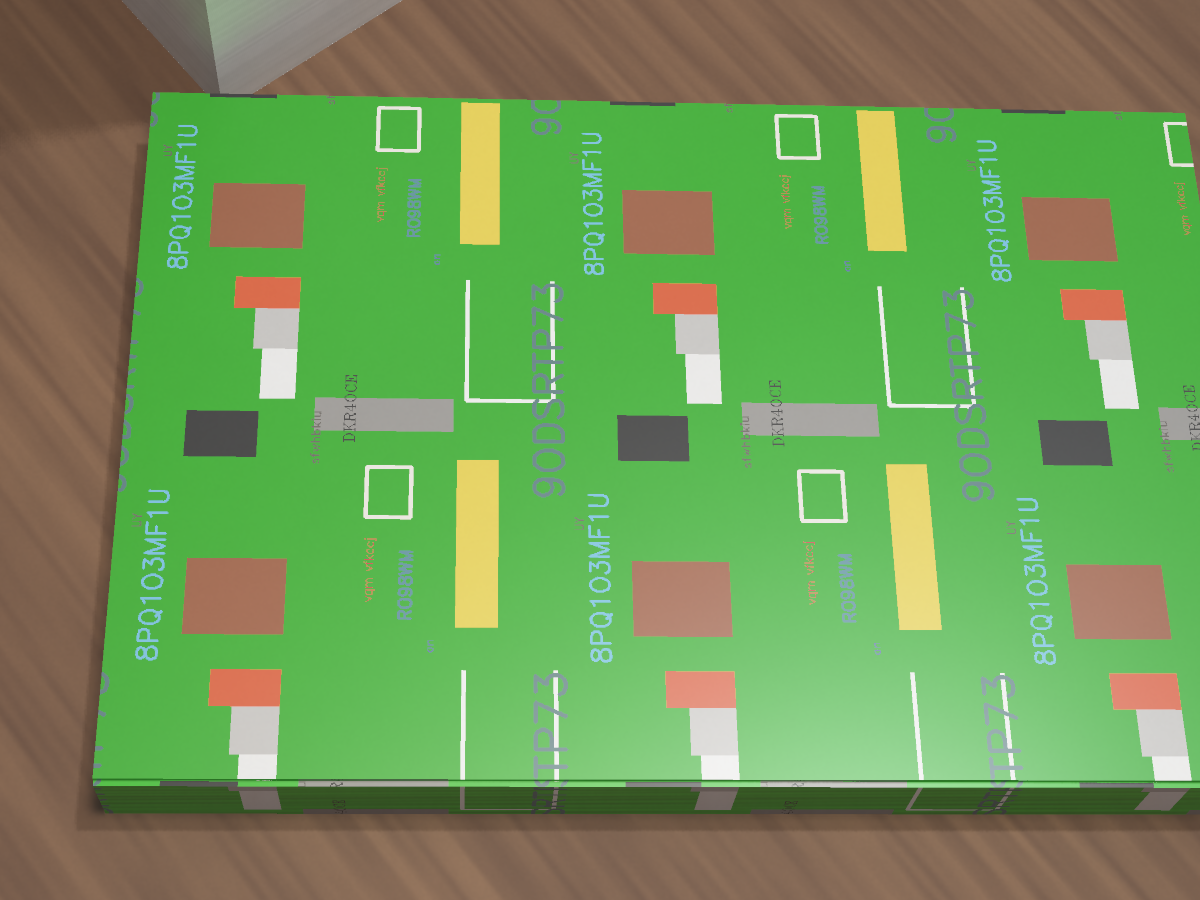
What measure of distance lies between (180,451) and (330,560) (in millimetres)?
35

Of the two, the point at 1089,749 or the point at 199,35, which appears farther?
the point at 199,35

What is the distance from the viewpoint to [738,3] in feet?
1.576

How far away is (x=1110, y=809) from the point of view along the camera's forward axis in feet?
1.314

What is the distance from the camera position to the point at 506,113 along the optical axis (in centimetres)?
44.4

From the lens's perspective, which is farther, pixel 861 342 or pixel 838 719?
pixel 861 342

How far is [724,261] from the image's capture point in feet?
1.415

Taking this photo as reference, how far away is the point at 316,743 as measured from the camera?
0.383 m

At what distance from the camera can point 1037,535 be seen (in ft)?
1.342

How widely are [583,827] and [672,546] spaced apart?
2.08 inches

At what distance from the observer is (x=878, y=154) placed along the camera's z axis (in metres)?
0.445

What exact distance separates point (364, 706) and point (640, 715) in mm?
48

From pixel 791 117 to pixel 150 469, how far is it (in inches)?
5.75

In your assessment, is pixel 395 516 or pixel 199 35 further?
pixel 199 35

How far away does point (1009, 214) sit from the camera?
1.444ft

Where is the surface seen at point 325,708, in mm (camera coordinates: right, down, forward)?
(-48, 45, 386)

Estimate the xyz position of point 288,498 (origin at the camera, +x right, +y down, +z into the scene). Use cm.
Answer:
(-5.7, 0.9, 40.3)

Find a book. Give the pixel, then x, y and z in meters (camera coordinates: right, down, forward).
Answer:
(657, 461), at (0.011, 0.002, 0.411)
